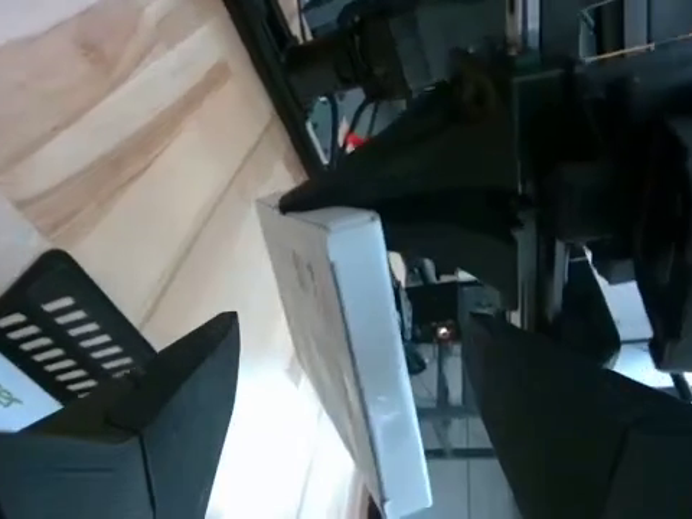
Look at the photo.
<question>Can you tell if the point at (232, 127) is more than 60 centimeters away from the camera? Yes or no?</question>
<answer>no</answer>
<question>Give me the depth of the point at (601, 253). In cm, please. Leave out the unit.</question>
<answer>14.6</answer>
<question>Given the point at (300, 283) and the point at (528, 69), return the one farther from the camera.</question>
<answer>point at (300, 283)</answer>
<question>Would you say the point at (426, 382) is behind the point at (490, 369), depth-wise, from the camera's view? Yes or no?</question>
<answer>yes</answer>
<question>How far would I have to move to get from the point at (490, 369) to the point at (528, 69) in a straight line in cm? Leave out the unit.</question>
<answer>8.2</answer>
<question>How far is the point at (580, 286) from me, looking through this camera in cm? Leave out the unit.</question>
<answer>16.9</answer>
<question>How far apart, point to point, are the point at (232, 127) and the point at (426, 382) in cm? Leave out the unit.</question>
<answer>349.9</answer>
